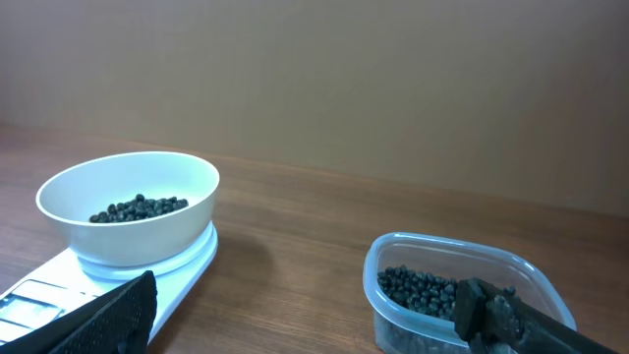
**What distance lies between the scale at 71,280 and the tips of the gripper? Tell me briefly.**
12.6 inches, roughly.

**how far forward must the claw go to be level with the white bowl at 103,182
Tell me briefly.**
10.4 inches more.

**how far left or right do the fingers have to go to be in line with the white bowl at 103,182
Reply in plain English.**
Roughly 9.7 inches to the left for the white bowl at 103,182.

